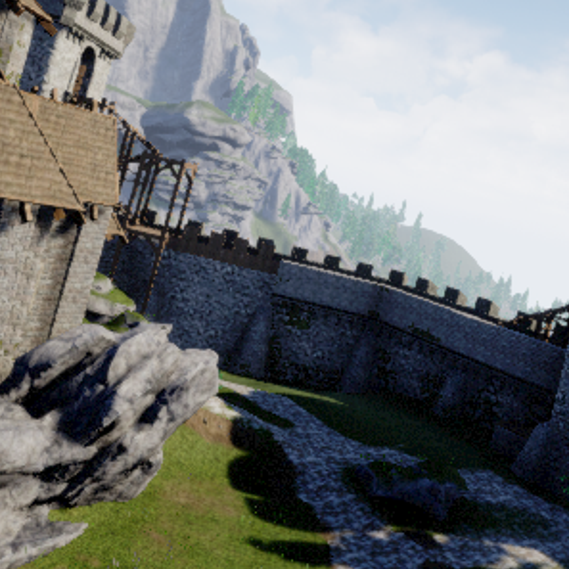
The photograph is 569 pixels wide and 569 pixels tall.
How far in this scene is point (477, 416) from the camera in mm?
41524

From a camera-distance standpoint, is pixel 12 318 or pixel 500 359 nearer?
pixel 12 318

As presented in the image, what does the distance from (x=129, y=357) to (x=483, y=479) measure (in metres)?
20.7

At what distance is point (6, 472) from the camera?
734 inches

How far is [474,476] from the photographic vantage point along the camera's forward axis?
32949mm

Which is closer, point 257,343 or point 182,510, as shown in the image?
point 182,510

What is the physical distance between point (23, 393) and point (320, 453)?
1472 cm

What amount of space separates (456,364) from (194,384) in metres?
26.0

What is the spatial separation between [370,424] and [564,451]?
10.8 m

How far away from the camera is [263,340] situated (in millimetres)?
48933

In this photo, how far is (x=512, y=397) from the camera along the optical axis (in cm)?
3967

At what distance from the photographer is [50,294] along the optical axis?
23957 millimetres

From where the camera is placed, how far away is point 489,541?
1048 inches

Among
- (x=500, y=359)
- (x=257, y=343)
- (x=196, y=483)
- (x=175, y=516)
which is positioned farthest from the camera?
(x=257, y=343)

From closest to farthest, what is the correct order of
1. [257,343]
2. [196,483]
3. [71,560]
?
[71,560], [196,483], [257,343]

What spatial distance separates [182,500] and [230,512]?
5.88ft

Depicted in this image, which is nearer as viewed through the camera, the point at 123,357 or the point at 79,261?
the point at 123,357

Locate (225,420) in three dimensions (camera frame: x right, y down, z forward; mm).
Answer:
(-2292, 5674, 29070)

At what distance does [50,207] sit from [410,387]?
3224 centimetres

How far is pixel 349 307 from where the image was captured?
4840 cm

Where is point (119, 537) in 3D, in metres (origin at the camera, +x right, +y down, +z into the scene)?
(-4.74, 7.46, 21.50)

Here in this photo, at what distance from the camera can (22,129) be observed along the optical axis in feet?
63.8

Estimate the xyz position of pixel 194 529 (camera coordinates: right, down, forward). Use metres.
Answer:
(-2.73, 7.98, 23.16)
